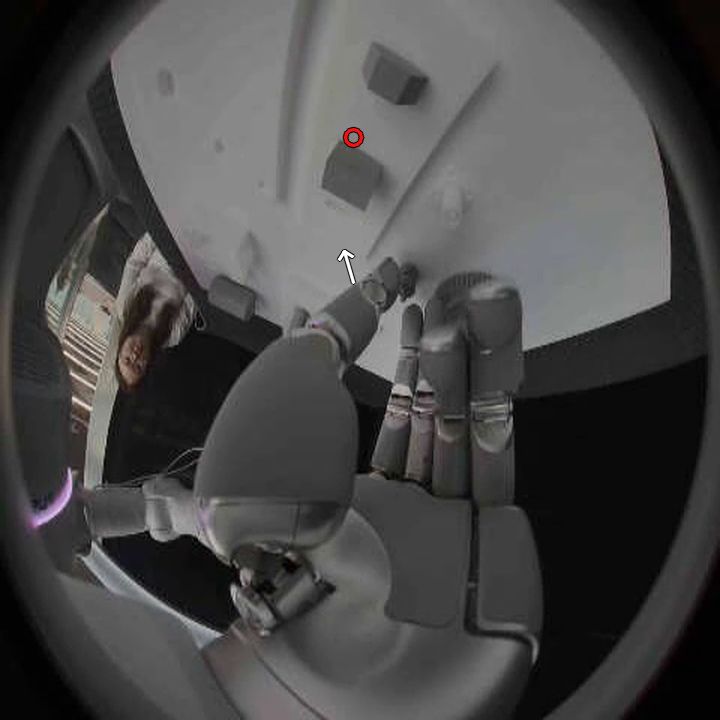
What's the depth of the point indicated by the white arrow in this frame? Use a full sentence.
The photo places the point indicated by the white arrow at a depth of 133 mm.

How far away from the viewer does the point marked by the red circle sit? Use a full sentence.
The point marked by the red circle has a depth from the camera of 67 mm.

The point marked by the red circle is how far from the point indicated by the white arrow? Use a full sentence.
The real-world distance between the point indicated by the white arrow and the point marked by the red circle is approximately 69 mm.

